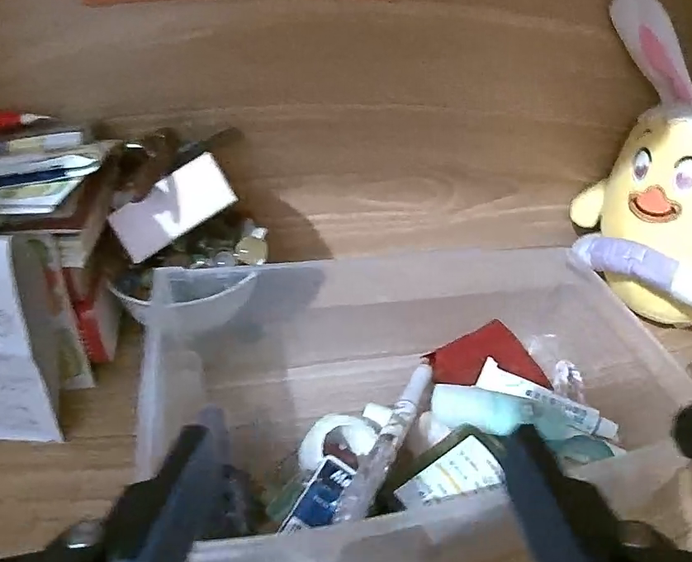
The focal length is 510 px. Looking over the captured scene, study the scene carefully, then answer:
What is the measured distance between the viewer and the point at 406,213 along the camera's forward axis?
40.7 cm

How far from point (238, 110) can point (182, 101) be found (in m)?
0.04

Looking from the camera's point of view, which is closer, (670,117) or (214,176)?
(214,176)

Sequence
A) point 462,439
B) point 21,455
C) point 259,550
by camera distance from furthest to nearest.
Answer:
point 21,455 > point 462,439 > point 259,550

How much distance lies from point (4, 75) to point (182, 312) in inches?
8.36

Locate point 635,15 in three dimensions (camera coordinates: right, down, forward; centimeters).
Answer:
(22.9, -21.7, 31.9)

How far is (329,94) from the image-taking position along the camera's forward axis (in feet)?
1.11

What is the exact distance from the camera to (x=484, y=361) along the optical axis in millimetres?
290

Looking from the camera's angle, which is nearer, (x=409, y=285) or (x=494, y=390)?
(x=494, y=390)

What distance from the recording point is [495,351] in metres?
0.29

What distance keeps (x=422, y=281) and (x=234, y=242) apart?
123 millimetres

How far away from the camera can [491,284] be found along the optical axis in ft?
1.02

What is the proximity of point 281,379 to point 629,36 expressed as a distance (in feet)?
1.24

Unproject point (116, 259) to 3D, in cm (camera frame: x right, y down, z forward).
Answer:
(-14.2, -1.4, 29.1)

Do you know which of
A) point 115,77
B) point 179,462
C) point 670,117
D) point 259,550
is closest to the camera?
point 179,462

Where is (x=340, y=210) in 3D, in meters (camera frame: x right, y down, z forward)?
(-0.004, -0.055, 0.391)

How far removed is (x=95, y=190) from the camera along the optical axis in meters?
0.26

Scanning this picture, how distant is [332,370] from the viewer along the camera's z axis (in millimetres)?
314

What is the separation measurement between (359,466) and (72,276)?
0.18 meters

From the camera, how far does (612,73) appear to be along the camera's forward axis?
0.37m

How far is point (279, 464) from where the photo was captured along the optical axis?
25.1 centimetres

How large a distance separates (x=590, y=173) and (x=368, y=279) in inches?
10.71
